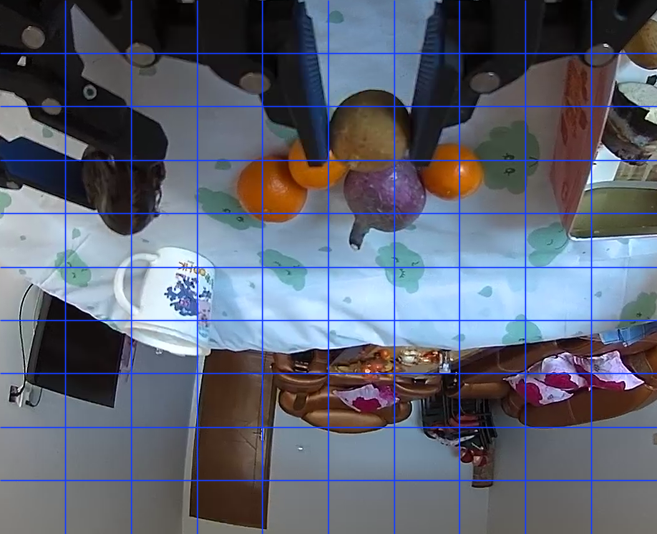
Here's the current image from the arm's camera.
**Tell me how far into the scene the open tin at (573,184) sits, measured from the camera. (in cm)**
18 cm

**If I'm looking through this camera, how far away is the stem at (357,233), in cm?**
23 cm

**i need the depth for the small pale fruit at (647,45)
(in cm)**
10 cm

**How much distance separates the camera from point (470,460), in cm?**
362 cm

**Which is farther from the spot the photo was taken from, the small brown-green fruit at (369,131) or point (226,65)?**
the small brown-green fruit at (369,131)

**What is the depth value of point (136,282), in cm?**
40 cm

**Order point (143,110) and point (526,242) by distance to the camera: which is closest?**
point (143,110)

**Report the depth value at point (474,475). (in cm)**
381 cm

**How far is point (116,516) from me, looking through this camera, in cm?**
207 cm

